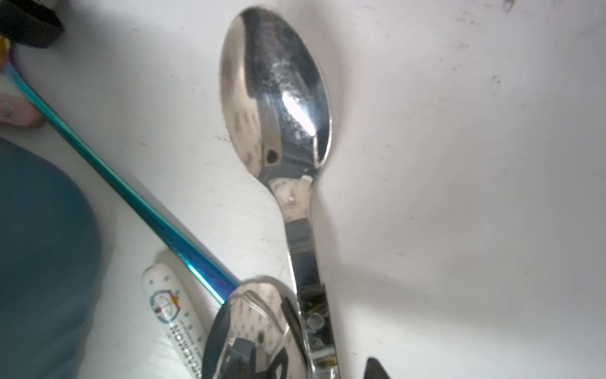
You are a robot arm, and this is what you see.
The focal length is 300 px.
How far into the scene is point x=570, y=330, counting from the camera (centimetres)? 12.1 cm.
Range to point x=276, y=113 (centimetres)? 10.7 cm.
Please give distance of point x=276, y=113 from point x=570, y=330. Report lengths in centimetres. 14.3 cm.
